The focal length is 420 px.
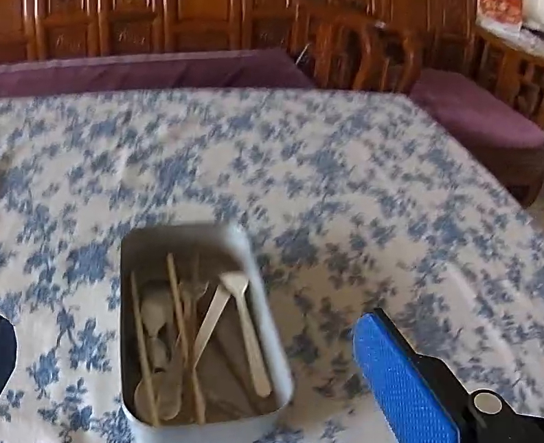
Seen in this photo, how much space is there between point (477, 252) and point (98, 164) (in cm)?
54.6

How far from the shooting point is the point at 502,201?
2.097 feet

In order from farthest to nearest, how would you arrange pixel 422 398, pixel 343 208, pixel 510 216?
pixel 510 216, pixel 343 208, pixel 422 398

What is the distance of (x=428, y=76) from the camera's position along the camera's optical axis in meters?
1.408

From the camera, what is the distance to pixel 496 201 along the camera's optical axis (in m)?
0.636

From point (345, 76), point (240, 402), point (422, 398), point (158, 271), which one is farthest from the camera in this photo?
point (345, 76)

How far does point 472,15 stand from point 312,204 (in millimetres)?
1550

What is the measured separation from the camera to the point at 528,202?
1360 mm

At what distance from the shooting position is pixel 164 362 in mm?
333

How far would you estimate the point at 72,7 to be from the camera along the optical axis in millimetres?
1160

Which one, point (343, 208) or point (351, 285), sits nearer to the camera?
point (351, 285)

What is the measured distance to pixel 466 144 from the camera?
43.92 inches

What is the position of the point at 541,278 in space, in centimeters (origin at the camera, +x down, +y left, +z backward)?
(8.3, -38.4, -50.3)

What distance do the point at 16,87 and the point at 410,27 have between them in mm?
1441

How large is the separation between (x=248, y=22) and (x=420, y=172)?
96.0 cm

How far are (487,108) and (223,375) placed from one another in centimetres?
129.0

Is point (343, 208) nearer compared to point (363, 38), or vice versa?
point (343, 208)

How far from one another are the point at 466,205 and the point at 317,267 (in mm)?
302

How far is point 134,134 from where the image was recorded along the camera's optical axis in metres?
0.643

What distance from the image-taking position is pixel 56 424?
0.905 feet

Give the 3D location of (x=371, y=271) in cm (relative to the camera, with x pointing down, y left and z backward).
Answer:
(5.7, -11.5, -47.6)

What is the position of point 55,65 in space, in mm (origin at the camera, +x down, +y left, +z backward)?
(-508, 684, -1166)

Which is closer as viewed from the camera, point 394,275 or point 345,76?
point 394,275
